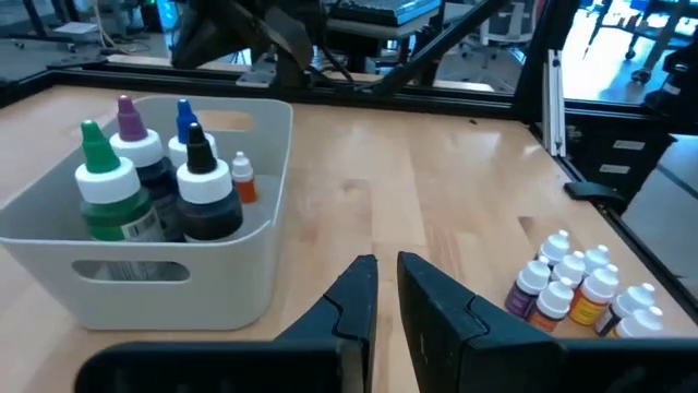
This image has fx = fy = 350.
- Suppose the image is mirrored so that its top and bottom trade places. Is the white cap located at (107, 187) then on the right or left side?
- Left
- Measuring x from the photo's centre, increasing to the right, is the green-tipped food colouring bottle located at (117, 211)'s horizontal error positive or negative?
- Negative
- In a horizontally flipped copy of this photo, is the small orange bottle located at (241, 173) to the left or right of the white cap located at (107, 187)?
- Left
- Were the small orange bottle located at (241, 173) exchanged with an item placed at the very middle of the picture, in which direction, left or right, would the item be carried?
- Left
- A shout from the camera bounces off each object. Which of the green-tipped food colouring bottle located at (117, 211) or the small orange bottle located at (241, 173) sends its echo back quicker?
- The green-tipped food colouring bottle
